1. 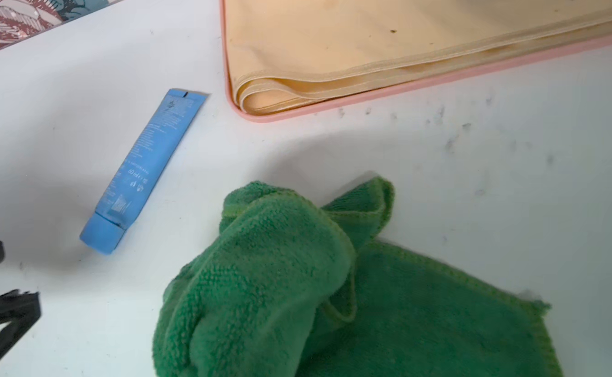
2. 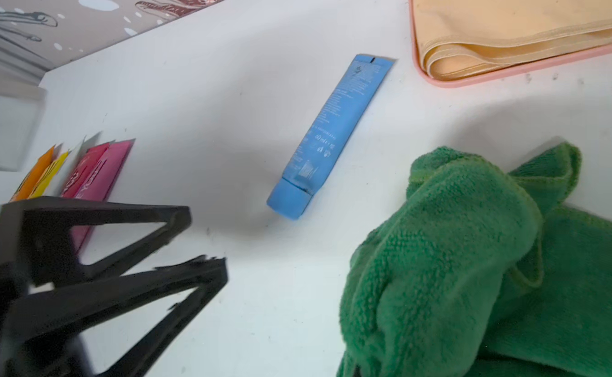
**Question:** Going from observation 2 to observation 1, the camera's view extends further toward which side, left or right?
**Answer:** right

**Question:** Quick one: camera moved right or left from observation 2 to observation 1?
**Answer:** right

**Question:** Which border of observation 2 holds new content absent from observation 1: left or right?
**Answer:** left

